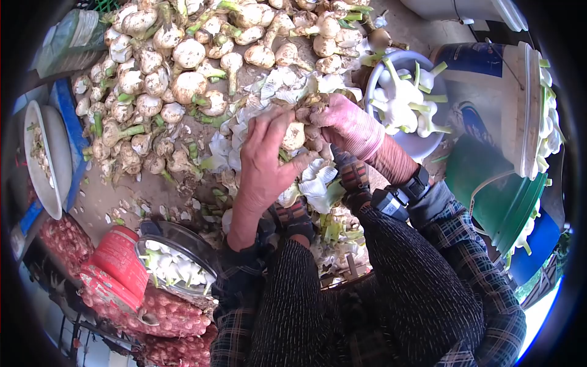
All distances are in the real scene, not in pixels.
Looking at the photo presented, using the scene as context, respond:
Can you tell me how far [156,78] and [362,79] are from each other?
0.390 meters

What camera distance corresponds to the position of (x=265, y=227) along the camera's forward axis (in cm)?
29.8

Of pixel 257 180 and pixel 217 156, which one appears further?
pixel 217 156

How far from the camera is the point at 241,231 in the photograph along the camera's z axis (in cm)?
24.1

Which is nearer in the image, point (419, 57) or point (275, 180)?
point (275, 180)

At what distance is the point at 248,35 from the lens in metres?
0.236

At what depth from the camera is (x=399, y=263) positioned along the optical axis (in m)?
0.178

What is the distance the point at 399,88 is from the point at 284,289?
0.382 meters

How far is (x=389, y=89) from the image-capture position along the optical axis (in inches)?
11.96

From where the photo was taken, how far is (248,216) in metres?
0.234

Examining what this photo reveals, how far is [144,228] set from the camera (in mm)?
379

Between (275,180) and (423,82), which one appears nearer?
(275,180)

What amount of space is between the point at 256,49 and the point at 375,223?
330 millimetres

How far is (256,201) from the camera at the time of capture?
22.4cm

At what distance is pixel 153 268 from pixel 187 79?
0.549m

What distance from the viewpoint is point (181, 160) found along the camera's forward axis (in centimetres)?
34.4

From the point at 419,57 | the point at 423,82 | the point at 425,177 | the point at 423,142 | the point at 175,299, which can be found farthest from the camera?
the point at 175,299

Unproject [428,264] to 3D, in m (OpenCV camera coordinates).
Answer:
(0.145, 0.084, 0.145)

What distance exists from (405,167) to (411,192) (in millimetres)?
38

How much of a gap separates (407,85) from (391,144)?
180mm

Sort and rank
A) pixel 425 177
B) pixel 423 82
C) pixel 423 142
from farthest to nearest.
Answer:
1. pixel 423 142
2. pixel 423 82
3. pixel 425 177

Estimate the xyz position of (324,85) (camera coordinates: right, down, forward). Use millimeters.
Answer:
(61, -182, 310)

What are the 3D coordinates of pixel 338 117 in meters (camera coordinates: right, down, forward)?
(0.054, -0.075, 0.198)
